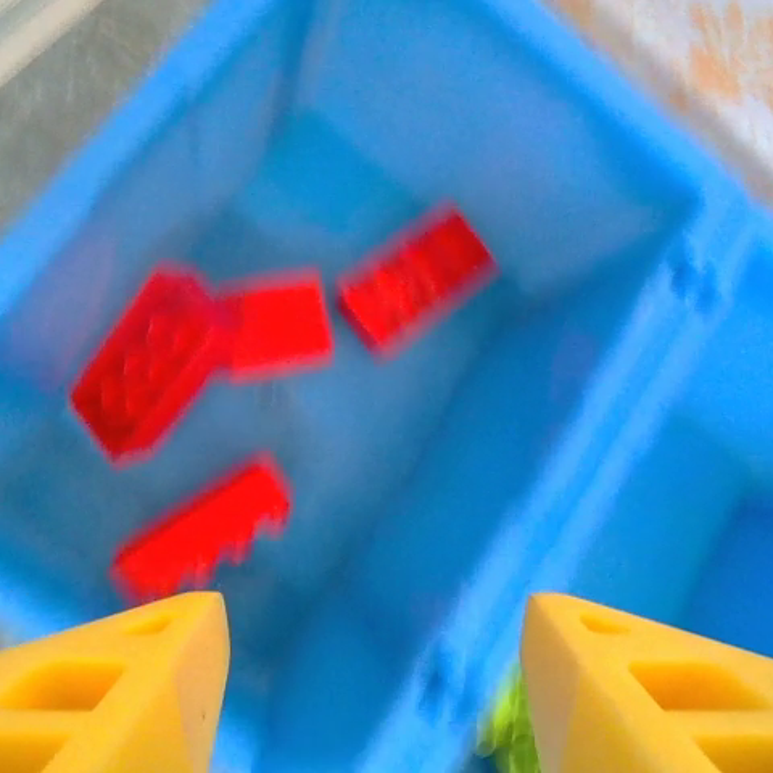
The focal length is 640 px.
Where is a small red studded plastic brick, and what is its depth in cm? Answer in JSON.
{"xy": [168, 342], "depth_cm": 22.3}
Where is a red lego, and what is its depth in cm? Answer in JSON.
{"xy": [214, 527], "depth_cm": 21.9}
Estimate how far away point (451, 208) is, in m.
0.270
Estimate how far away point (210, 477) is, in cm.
25.2
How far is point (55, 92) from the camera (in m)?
0.252
